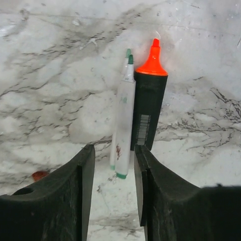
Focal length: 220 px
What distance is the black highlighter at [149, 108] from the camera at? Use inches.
7.3

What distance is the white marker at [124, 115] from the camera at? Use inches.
7.4

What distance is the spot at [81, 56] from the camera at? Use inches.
7.3

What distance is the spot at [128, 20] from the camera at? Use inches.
6.8

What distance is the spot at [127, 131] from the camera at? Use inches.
7.5

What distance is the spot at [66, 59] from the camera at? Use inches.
7.3

